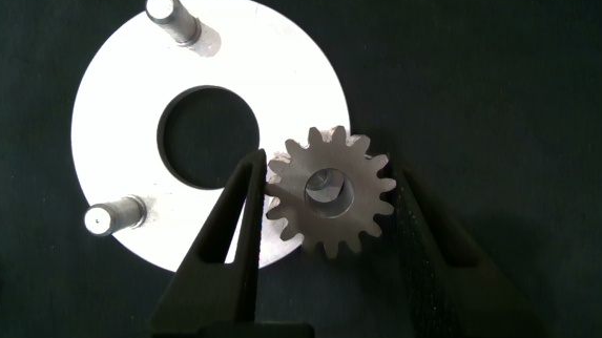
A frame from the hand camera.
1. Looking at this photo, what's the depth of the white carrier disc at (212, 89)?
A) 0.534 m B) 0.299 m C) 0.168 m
C)
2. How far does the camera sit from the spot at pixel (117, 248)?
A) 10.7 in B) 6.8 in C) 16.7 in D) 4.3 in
B)
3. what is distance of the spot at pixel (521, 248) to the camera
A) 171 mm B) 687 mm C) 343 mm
A)
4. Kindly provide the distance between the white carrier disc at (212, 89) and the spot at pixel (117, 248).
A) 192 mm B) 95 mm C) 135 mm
B)
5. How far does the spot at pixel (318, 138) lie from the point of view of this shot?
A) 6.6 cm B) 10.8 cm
B)
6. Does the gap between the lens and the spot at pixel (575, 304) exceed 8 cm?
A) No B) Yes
B)
